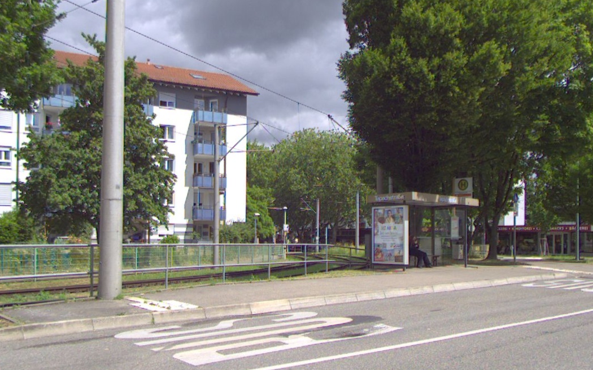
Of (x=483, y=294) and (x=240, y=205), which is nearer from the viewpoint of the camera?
(x=483, y=294)

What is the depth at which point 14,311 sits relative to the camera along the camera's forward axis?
7477mm

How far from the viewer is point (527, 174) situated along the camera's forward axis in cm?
3319

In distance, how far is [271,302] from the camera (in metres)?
10.1

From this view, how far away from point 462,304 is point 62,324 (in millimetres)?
7412

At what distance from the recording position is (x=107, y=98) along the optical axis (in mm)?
9757

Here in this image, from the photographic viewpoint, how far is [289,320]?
8.46 metres

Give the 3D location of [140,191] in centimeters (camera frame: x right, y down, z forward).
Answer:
(-735, 27, 2565)

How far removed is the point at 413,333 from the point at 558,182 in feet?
106

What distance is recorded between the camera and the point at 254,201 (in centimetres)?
6084

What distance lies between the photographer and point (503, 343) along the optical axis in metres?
7.28

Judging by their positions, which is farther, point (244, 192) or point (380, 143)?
point (244, 192)

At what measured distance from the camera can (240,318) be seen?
28.1 feet

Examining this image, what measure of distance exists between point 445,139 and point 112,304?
14585mm

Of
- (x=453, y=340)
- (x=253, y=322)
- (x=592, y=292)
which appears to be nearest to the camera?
(x=453, y=340)

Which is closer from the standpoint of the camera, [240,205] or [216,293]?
[216,293]

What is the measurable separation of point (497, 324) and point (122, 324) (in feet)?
18.7

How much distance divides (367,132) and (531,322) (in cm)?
1326

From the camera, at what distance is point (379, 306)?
397 inches

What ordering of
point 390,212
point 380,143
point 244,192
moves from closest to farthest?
point 390,212
point 380,143
point 244,192

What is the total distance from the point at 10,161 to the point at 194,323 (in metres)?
38.6

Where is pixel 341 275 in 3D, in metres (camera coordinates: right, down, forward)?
(1.12, 2.25, 14.34)

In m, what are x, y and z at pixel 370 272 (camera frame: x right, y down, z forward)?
(2.00, 2.33, 15.47)
